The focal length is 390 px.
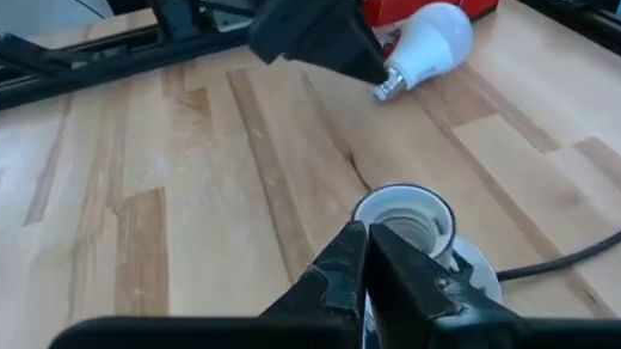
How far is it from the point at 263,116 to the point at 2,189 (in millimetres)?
216

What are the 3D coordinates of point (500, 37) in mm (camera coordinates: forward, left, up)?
(371, -189, 135)

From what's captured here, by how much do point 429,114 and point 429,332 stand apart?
274mm

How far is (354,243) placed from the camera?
8.9 cm

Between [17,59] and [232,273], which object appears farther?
[17,59]

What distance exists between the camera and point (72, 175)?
32.2 centimetres

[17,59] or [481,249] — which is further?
[17,59]

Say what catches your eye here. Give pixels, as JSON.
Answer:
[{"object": "socket", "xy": [406, 222]}]

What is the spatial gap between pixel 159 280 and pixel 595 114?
32.9 centimetres

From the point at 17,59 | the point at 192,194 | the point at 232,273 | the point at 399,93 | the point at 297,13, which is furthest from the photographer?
the point at 17,59

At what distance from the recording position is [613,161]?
0.247m

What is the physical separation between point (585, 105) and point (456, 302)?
1.000 feet

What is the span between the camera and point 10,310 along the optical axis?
0.241m

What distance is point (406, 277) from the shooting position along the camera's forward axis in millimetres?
71

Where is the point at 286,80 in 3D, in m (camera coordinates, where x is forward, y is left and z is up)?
(0.374, 0.023, 0.090)

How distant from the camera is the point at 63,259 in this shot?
262 millimetres

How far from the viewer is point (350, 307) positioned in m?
0.061

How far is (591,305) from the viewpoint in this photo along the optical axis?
188 millimetres
